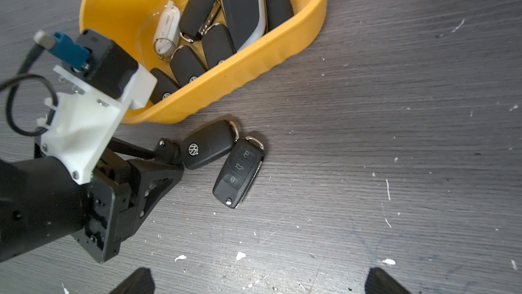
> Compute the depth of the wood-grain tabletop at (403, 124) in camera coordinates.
18.7 centimetres
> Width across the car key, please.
3.6 centimetres
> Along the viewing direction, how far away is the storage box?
18.2 centimetres
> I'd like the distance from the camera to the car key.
23.1 centimetres
